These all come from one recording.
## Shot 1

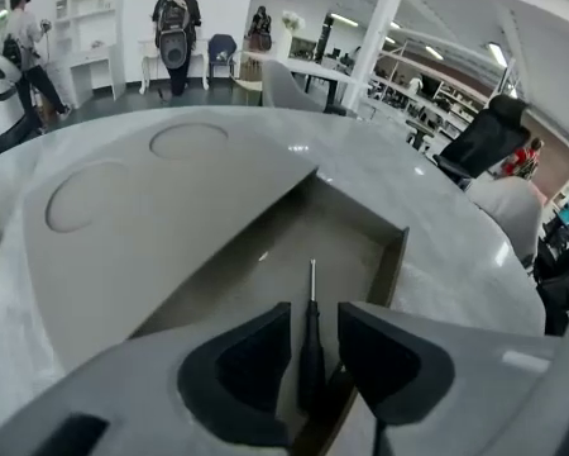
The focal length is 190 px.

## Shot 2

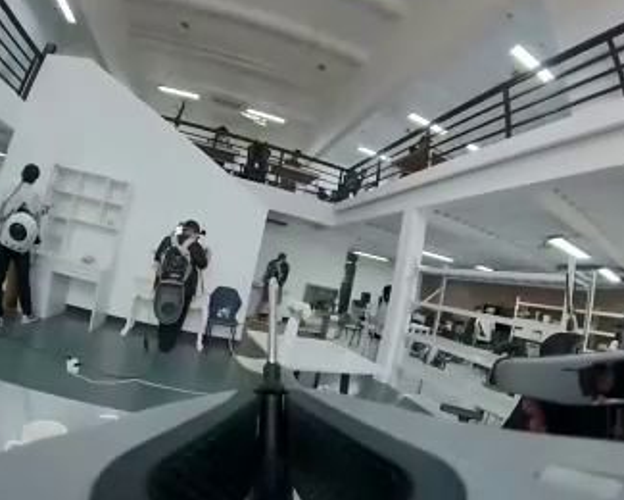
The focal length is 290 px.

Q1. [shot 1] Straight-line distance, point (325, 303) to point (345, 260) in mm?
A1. 47

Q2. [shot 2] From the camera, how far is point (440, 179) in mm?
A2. 3393

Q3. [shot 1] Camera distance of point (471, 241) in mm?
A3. 221

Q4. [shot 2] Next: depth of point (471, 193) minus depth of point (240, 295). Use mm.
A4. -975

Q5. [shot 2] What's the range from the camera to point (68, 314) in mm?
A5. 2924

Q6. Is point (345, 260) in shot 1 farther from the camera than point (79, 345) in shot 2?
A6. no

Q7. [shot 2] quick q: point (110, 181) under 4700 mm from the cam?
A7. yes

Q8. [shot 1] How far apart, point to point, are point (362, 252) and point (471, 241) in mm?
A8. 224

